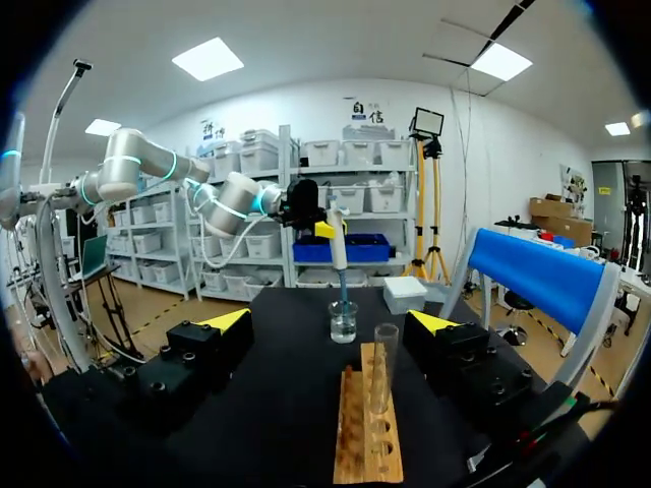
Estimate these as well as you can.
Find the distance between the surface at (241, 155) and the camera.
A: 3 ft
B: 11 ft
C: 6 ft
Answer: C
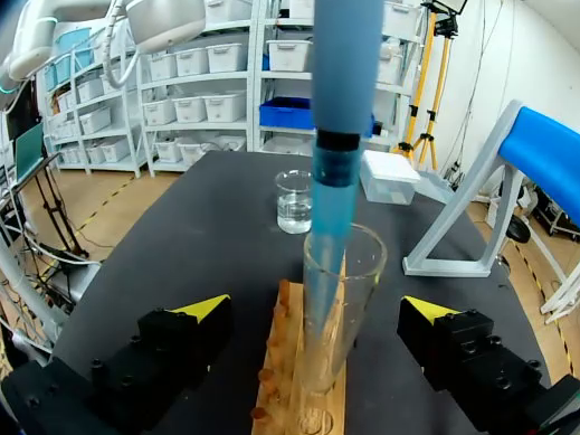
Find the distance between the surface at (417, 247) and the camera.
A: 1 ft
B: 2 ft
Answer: A
